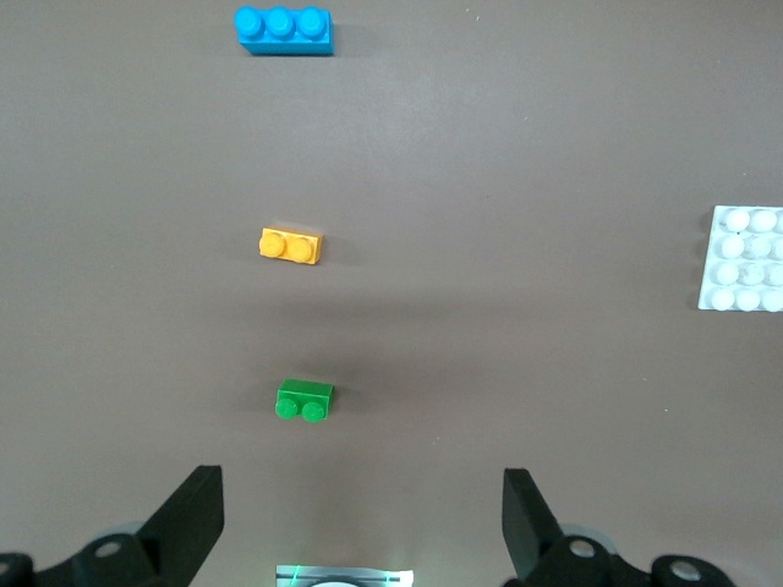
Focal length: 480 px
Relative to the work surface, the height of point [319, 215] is 0 mm.
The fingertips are 427 mm off the work surface.
